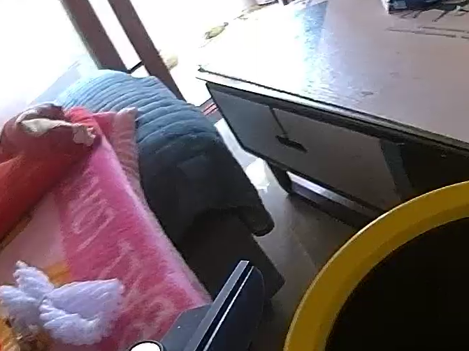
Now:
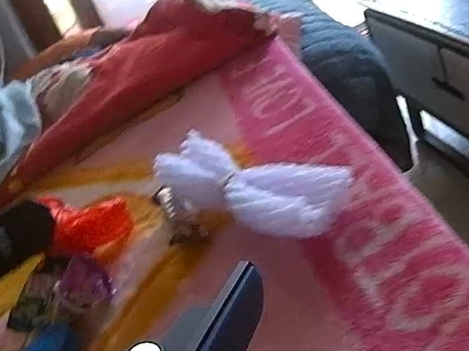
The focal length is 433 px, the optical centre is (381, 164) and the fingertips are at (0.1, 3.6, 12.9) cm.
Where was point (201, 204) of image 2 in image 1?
[35, 324]
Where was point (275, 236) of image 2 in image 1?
[75, 345]
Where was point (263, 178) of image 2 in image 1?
[62, 298]
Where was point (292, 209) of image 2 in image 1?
[72, 323]
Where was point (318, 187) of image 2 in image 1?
[93, 300]
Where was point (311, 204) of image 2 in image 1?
[84, 318]
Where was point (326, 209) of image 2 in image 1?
[101, 319]
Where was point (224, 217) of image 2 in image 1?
[46, 333]
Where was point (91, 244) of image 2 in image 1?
out of view
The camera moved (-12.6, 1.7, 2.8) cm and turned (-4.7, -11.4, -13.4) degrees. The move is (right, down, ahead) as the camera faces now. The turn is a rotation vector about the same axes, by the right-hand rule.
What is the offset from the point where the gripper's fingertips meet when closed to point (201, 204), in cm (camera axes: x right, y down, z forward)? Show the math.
In image 1: (35, 324)
Lens distortion: too large to triangulate
Depth by eye ≈ 28.7 cm
Right of the camera ≈ -12.7 cm
Down from the camera ≈ 2.9 cm
From the fingertips = (right, down, depth) - fingertips = (-12.7, 2.9, 28.7) - (0.1, 3.6, 12.9) = (-12.8, -0.7, 15.8) cm
If I closed now, would that point be between the fingertips? no
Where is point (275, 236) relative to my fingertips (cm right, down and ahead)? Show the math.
In image 1: (75, 345)
Lens distortion: too large to triangulate
Depth by eye ≈ 26.9 cm
Right of the camera ≈ -6.8 cm
Down from the camera ≈ 4.6 cm
From the fingertips = (right, down, depth) - fingertips = (-6.8, 4.6, 26.9) - (0.1, 3.6, 12.9) = (-6.9, 1.0, 14.0) cm
If I closed now, would that point be between the fingertips? no
